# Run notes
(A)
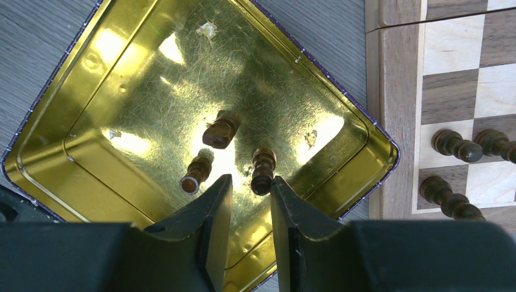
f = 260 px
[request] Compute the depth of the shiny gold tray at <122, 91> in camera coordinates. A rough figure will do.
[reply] The camera is separated from the shiny gold tray at <122, 91> by 0.19m.
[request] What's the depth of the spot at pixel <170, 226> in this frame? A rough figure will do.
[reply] The scene depth at the spot at pixel <170, 226> is 0.08m.
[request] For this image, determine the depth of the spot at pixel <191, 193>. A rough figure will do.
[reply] Relative to the camera, the spot at pixel <191, 193> sits at a depth of 0.17m.
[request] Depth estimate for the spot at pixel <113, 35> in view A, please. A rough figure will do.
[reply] As far as I can tell, the spot at pixel <113, 35> in view A is 0.16m from the camera.
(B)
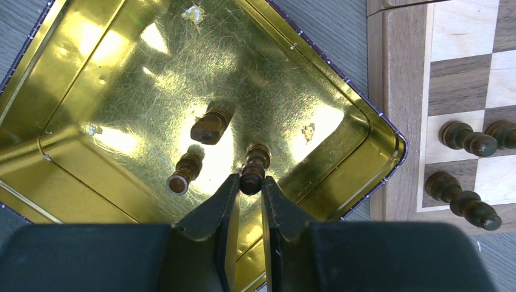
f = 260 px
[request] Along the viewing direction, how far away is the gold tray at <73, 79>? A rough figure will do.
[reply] Measured from the camera, the gold tray at <73, 79> is 0.17m away.
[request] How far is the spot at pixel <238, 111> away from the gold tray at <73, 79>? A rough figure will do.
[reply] From the spot at pixel <238, 111> to the gold tray at <73, 79> it is 0.11m.
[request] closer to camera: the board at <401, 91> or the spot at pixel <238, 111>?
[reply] Of the spot at pixel <238, 111> and the board at <401, 91>, the one nearer the lens is the board at <401, 91>.
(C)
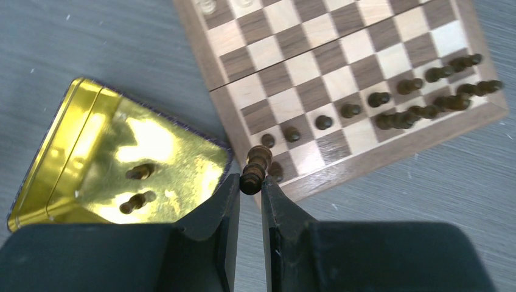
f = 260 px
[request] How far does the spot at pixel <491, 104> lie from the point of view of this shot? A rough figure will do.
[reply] From the lens, the spot at pixel <491, 104> is about 0.28m away.
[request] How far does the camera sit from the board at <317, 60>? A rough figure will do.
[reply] The board at <317, 60> appears at a camera distance of 0.27m.
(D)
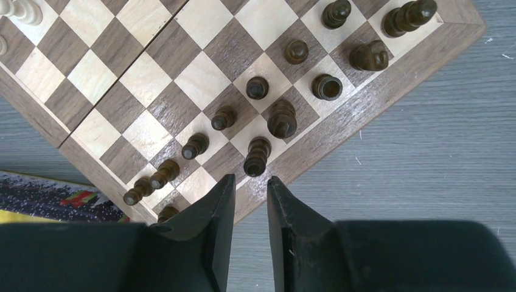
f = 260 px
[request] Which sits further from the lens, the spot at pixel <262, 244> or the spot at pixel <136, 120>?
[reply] From the camera's viewpoint, the farther of the spot at pixel <136, 120> and the spot at pixel <262, 244> is the spot at pixel <262, 244>.
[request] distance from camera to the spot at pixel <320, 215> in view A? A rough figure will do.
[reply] Relative to the camera, the spot at pixel <320, 215> in view A sits at a depth of 0.09m.
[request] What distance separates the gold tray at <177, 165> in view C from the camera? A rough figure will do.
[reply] From the lens, the gold tray at <177, 165> in view C is about 0.30m away.
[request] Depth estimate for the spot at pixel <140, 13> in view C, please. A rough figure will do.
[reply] Relative to the camera, the spot at pixel <140, 13> in view C sits at a depth of 0.29m.
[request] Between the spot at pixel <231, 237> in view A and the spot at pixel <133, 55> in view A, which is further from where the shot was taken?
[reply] Depth comparison of the spot at pixel <133, 55> in view A and the spot at pixel <231, 237> in view A: the farther is the spot at pixel <231, 237> in view A.
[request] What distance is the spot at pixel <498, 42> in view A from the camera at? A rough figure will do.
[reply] The range from the camera to the spot at pixel <498, 42> in view A is 0.14m.
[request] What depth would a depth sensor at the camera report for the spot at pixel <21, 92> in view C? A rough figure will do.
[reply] The distance between the lens and the spot at pixel <21, 92> in view C is 0.30m.
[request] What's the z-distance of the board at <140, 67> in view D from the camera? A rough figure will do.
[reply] Measured from the camera, the board at <140, 67> in view D is 0.19m away.
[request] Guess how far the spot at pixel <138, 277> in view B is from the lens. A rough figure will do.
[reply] From where the picture was taken, the spot at pixel <138, 277> in view B is about 0.03m away.
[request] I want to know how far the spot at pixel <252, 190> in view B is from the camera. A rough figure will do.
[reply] The range from the camera to the spot at pixel <252, 190> in view B is 0.14m.
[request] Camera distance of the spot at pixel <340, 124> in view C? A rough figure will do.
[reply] The z-distance from the camera to the spot at pixel <340, 124> in view C is 0.28m.
